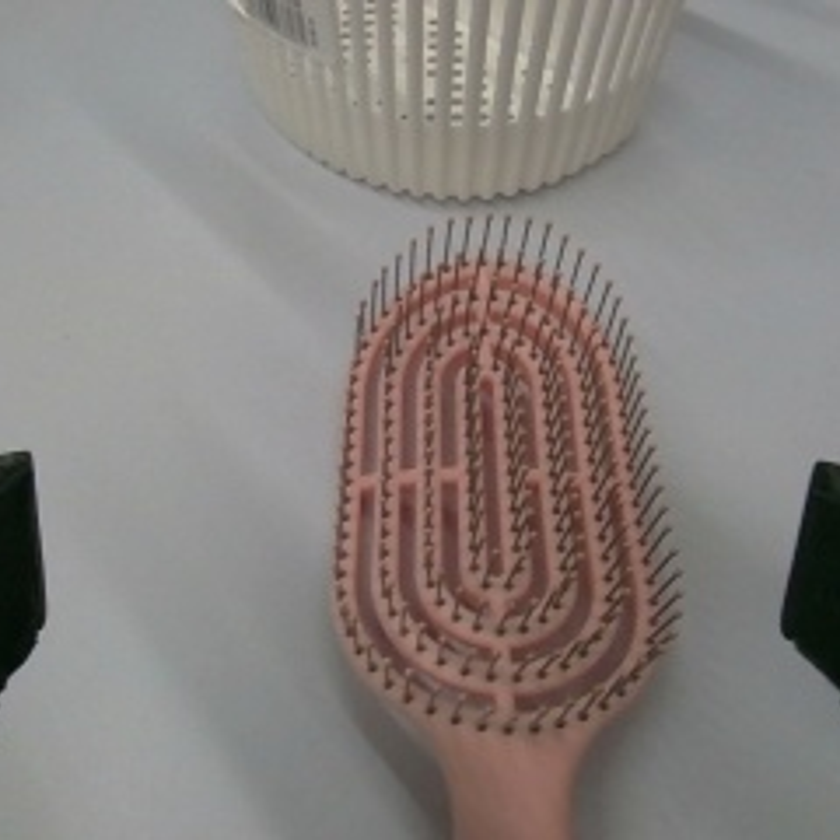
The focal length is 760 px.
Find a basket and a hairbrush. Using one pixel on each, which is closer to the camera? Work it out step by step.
Basket: at (460, 89), depth ≈ 20.0 cm
Hairbrush: at (495, 481), depth ≈ 17.4 cm
Compare the depths: 17.4 < 20.0
Closer: hairbrush
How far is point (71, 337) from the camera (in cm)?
22.2
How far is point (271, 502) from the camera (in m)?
0.187
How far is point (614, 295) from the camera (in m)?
0.212
